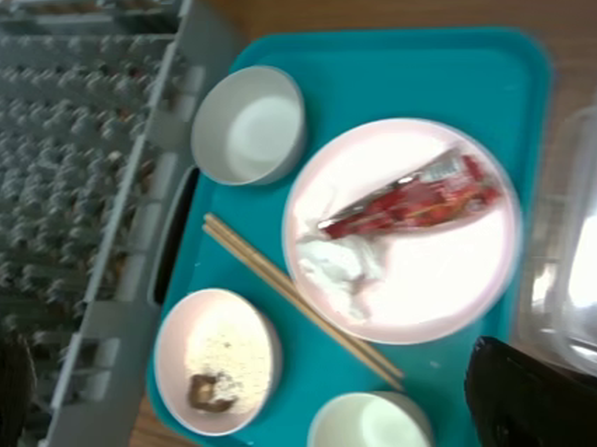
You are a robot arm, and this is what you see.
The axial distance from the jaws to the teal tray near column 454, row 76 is 0.33 m.
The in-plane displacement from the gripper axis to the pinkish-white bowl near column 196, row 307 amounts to 0.05 m left and 0.20 m down.
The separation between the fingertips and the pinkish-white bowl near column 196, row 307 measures 0.34 m.
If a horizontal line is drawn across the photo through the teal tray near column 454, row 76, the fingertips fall below it.
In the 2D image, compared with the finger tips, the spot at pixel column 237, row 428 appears lower.
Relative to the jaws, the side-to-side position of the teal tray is 0.18 m right.
